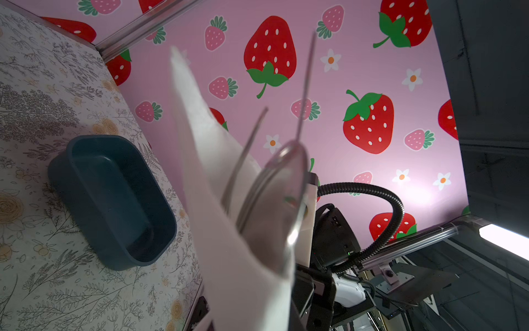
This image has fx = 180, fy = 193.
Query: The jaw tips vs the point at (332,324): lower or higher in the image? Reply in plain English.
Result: In the image, the jaw tips appear higher than the point at (332,324).
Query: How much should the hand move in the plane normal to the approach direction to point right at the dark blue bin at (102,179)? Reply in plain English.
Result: The gripper should go 32.1 centimetres to the left and 9.6 centimetres down.
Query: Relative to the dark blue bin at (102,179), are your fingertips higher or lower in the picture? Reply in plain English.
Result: The fingertips are lower in the picture.
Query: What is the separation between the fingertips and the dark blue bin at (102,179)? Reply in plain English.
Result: It's 44.0 centimetres.
